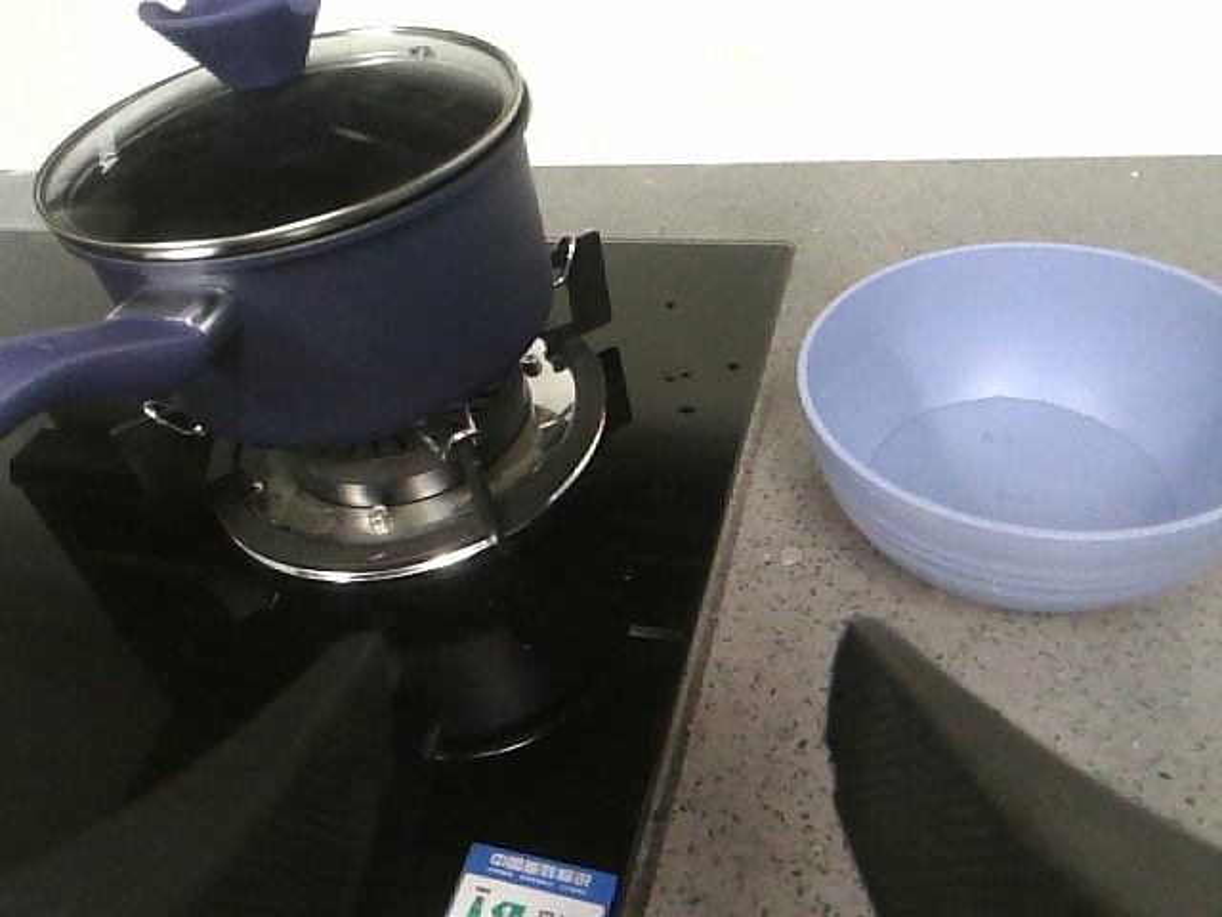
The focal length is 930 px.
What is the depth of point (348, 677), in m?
0.098
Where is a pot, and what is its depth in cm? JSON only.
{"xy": [316, 247], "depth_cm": 28.0}
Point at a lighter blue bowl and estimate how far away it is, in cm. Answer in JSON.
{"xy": [1012, 402], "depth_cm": 37.8}
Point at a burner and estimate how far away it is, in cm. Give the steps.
Location: (409, 505)
Endpoints: (231, 538), (604, 418)
Size in pixels = sqrt((604 - 231)**2 + (538 - 418)**2) = 392 px
Real size ~ 16.2 cm
Depth = focal length * real size / size in pixels = 930 * 16.2 / 392 = 38.4 cm
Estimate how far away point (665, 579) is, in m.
0.344
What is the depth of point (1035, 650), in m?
0.307
